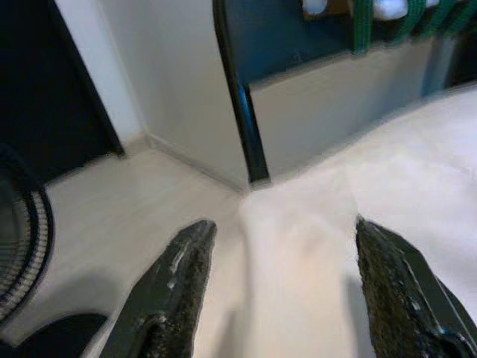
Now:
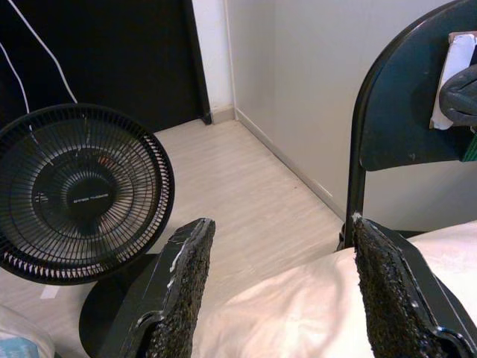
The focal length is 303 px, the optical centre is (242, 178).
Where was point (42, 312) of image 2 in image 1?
out of view
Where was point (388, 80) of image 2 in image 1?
out of view
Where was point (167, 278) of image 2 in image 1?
on the gripper
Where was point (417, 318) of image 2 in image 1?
on the gripper
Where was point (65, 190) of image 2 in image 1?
out of view
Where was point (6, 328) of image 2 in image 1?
out of view
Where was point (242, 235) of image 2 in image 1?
hidden
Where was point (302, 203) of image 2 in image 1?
[237, 210]
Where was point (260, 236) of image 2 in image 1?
hidden
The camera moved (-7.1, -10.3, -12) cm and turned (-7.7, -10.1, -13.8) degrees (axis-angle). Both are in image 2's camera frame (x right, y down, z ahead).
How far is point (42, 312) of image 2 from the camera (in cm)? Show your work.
Same point in image 1: out of view, so can't triangulate
Estimated depth ≈ 87.5 cm
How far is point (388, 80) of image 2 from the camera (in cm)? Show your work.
Same point in image 1: out of view, so can't triangulate
Estimated depth ≈ 34.6 cm
